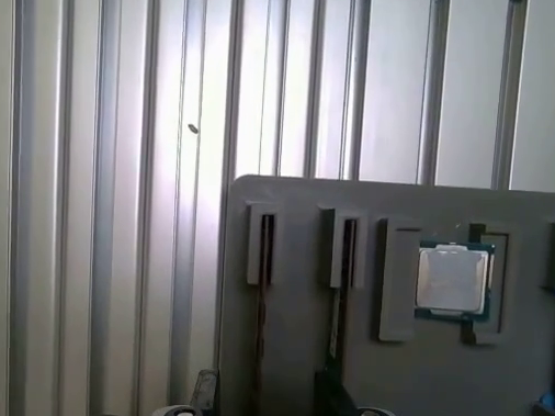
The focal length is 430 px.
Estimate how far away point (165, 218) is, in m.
0.212
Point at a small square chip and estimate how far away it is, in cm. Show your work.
Position in the image: (453, 279)
Edges: (451, 320), (457, 244)
Size in pixels = √((457 - 451)² + (320 - 244)²) = 76 px
True size ≈ 3.6 cm
Depth = focal length · true size / size in pixels = 430 · 3.6 / 76 = 20.4 cm
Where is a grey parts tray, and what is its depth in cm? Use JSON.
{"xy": [417, 369], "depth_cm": 21.5}
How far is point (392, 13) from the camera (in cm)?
20.9
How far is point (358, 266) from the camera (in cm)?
19.0
